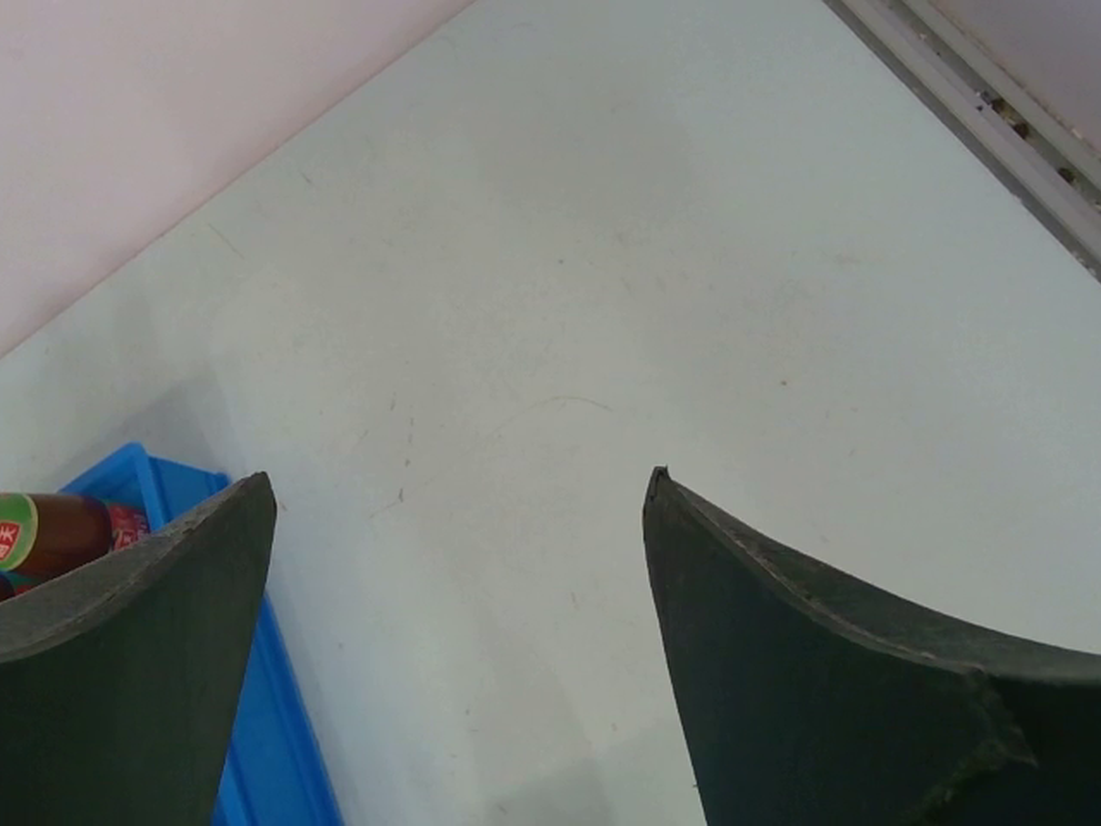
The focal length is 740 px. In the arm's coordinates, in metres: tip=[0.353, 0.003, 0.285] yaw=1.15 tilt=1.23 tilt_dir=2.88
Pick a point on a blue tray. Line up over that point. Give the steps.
Blue tray: pixel (272, 782)
Where the gripper would land: (670, 589)
Gap right in the image ~ -0.209 m
Gap up in the image ~ -0.099 m
Image right, in the arm's axes = (cos(yaw), sin(yaw)) = (cos(1.15), sin(1.15)) = (0.408, 0.913)
Image up, in the arm's axes = (-sin(yaw), cos(yaw)) = (-0.913, 0.408)
Move = gap right * image right + gap up * image up = -0.209 * (0.408, 0.913) + (-0.099) * (-0.913, 0.408) = (0.005, -0.231) m
New position = tip + move = (0.353, 0.003) + (0.005, -0.231) = (0.358, -0.228) m
Distance to move = sqrt(0.005**2 + (-0.231)**2) = 0.231 m
Already lined up (within 0.02 m)? 0.231 >= 0.02, so no
